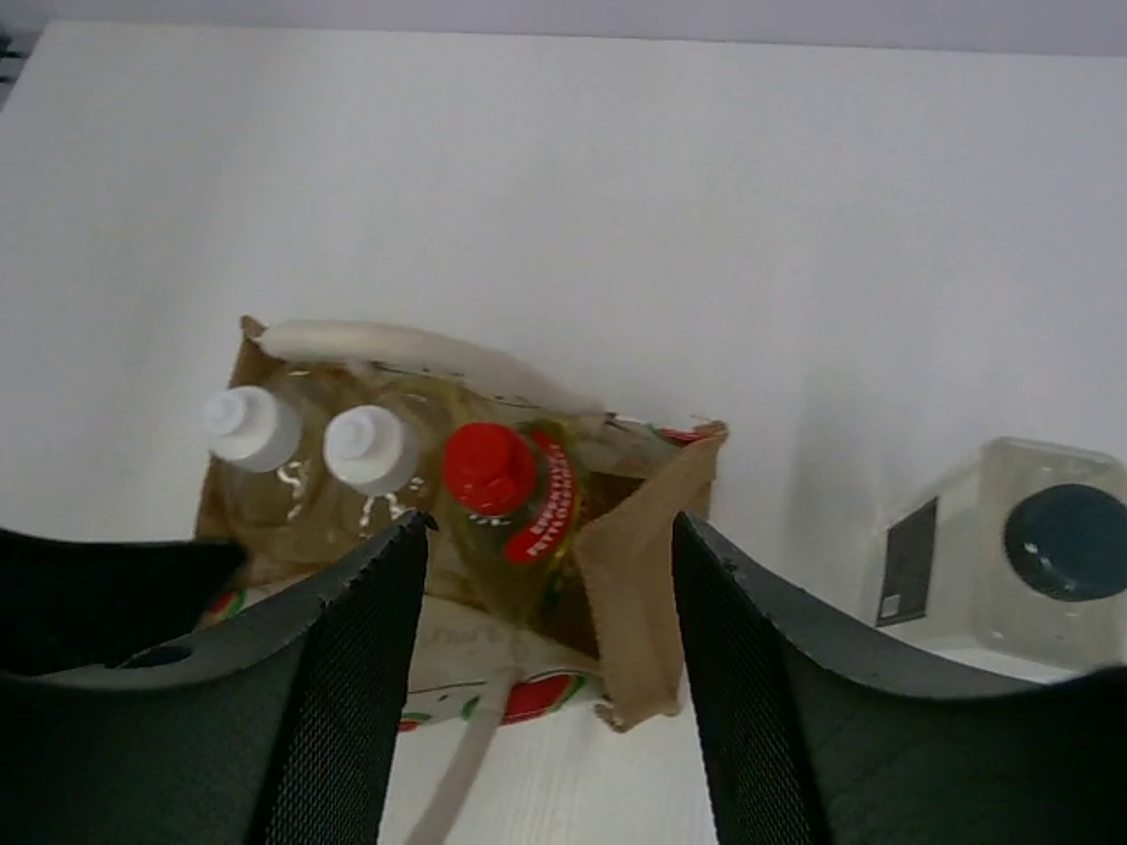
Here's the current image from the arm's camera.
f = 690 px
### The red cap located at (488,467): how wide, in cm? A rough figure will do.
3

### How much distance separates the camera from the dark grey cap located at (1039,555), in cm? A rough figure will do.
21

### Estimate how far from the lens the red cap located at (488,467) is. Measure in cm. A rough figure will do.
21

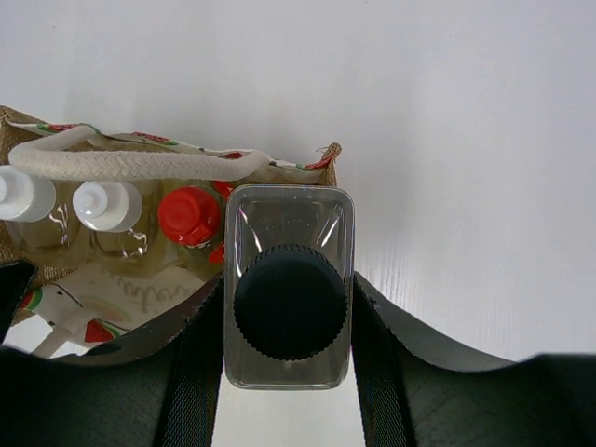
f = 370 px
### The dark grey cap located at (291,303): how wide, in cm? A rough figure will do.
3

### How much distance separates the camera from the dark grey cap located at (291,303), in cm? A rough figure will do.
11

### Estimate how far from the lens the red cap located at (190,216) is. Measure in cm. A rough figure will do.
17

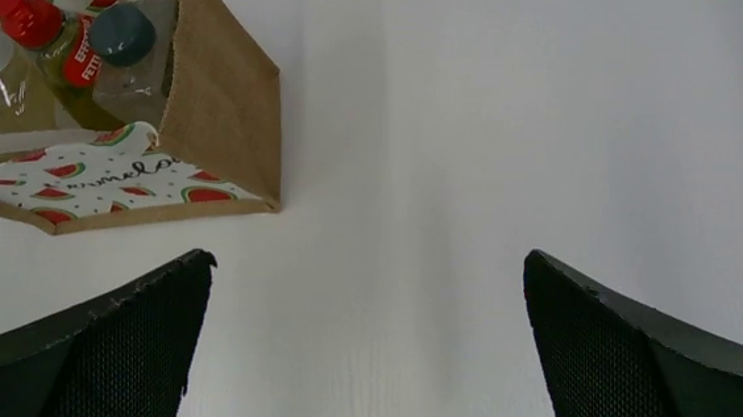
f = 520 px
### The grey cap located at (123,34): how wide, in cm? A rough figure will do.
3

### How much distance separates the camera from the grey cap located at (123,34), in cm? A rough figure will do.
29

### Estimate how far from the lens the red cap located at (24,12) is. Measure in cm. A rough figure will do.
28

